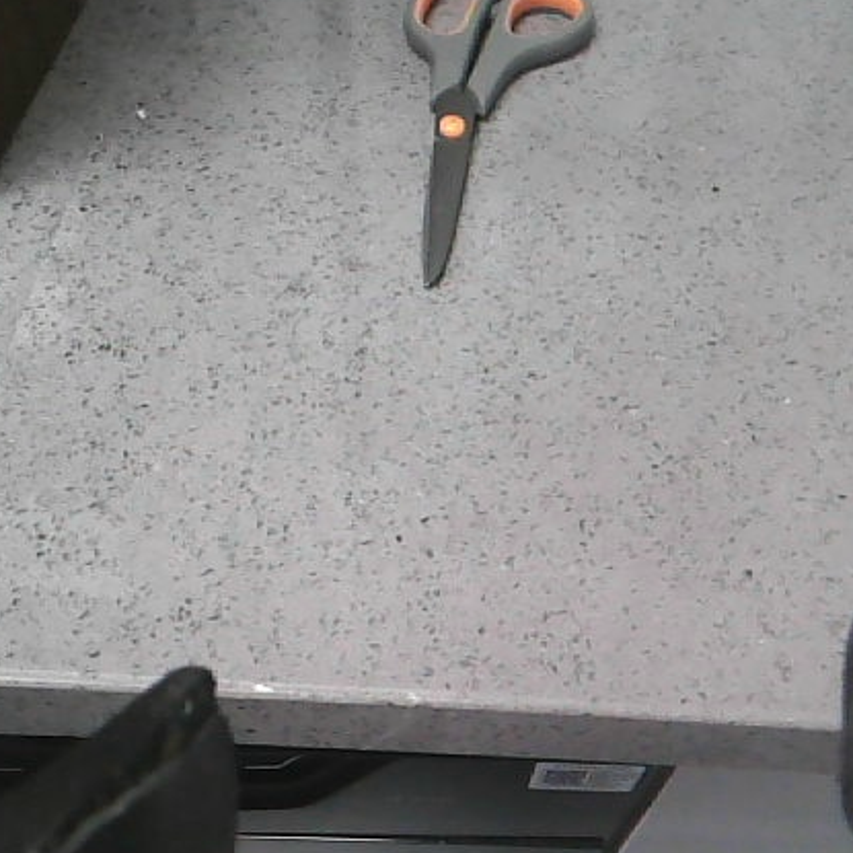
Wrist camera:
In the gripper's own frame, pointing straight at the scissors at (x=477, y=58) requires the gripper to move up.
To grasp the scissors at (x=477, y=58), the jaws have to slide left.
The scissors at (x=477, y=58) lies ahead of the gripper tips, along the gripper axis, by 35.5 cm.
